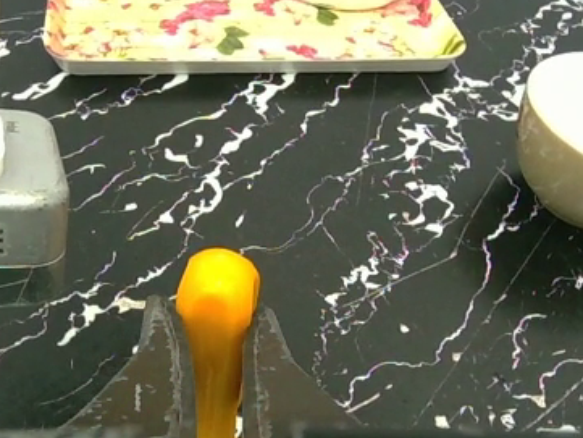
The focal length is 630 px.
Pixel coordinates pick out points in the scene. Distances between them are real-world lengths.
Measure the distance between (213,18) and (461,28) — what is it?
198 millimetres

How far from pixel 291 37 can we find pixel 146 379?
1.326ft

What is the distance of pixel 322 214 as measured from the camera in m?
0.354

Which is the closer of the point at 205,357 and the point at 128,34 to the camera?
the point at 205,357

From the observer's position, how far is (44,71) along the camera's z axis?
0.409m

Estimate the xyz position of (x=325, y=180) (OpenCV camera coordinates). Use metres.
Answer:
(0.019, -0.022, 0.374)

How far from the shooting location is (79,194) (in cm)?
33.8

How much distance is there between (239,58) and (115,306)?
0.673ft

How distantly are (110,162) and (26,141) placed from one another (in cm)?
24.6

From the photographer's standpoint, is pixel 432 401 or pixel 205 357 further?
pixel 432 401

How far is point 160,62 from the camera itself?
414mm

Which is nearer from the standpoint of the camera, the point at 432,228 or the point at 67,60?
the point at 432,228

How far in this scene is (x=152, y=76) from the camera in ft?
1.381

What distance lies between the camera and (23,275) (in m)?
0.108

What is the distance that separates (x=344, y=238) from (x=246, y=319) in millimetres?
223

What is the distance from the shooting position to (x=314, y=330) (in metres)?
0.299

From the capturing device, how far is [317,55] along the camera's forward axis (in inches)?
18.05

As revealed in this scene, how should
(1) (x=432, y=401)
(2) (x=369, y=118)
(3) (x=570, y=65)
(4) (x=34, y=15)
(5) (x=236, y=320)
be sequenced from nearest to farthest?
(5) (x=236, y=320)
(1) (x=432, y=401)
(3) (x=570, y=65)
(2) (x=369, y=118)
(4) (x=34, y=15)

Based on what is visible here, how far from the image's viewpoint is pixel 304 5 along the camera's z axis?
1.647 feet

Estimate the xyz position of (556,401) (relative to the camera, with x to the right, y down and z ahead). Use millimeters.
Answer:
(119, 82, 292)

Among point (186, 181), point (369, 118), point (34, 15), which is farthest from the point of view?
point (34, 15)

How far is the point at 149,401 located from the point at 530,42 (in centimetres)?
50.5

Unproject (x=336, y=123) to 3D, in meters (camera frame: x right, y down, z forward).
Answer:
(0.028, -0.061, 0.413)
